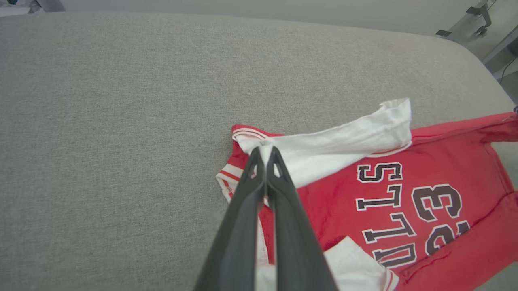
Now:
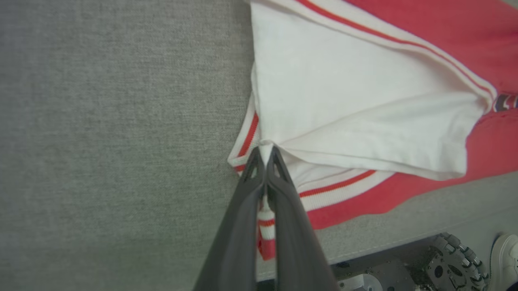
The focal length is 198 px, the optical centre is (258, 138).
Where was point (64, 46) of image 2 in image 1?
out of view
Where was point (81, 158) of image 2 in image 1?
out of view
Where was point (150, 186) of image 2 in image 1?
out of view
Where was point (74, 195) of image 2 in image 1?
out of view
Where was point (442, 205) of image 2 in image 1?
out of view
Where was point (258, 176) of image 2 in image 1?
on the gripper
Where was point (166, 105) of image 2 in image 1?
out of view
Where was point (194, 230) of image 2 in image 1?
out of view
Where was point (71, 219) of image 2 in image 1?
out of view
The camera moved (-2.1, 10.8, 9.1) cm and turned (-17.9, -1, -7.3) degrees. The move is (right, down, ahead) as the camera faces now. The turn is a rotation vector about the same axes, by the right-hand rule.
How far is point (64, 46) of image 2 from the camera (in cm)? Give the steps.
Same point in image 1: out of view, so can't triangulate
Estimated depth: about 8.9 cm
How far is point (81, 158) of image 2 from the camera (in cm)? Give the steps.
Same point in image 1: out of view, so can't triangulate
Estimated depth: about 9.2 cm
